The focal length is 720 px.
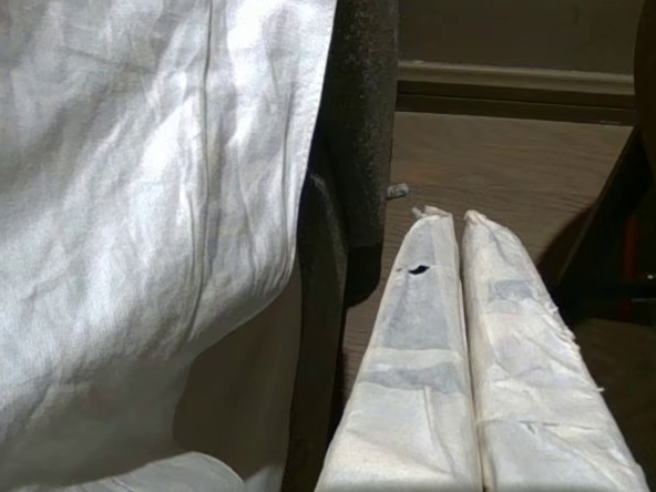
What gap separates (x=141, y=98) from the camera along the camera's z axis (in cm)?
19.3

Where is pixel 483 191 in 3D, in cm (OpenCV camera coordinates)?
(18.7, -6.5, 85.4)

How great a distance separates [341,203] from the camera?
24.46 inches

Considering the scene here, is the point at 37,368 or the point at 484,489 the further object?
the point at 37,368

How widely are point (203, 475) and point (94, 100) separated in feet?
0.381

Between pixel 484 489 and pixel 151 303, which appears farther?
pixel 151 303

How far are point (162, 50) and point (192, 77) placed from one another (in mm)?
11

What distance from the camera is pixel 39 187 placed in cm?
16.6

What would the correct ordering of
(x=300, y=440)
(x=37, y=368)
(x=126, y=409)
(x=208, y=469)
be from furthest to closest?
(x=300, y=440)
(x=208, y=469)
(x=126, y=409)
(x=37, y=368)

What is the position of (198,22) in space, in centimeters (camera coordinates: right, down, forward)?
(-3.6, -6.3, 21.2)

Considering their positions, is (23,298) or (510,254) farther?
(23,298)

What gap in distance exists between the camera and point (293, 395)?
43.9cm

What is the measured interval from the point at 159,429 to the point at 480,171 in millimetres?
701

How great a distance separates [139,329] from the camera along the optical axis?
0.174 m

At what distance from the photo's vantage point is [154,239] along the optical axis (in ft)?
0.605

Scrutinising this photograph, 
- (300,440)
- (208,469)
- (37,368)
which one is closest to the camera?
(37,368)

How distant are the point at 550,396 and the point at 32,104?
131 mm

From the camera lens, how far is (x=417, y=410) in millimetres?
88

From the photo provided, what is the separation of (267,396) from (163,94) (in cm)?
22.2

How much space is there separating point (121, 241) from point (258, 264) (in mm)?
48

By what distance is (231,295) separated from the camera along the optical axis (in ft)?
0.676

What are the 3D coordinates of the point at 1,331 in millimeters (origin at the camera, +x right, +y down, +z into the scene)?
(-65, 17, 152)

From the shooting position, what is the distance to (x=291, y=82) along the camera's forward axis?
0.752 ft
